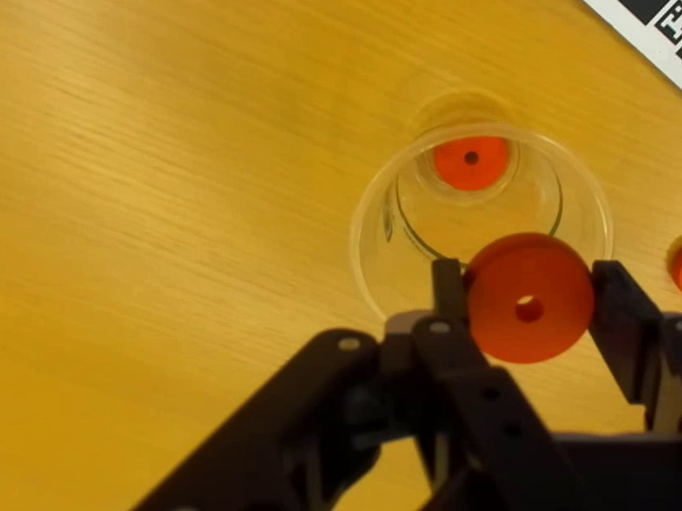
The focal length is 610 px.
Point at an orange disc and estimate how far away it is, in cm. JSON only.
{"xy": [528, 282], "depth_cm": 15.9}
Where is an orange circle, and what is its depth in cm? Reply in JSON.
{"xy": [469, 157], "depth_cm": 29.5}
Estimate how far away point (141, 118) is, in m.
0.311
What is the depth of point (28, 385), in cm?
39.1
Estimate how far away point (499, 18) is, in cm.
28.7
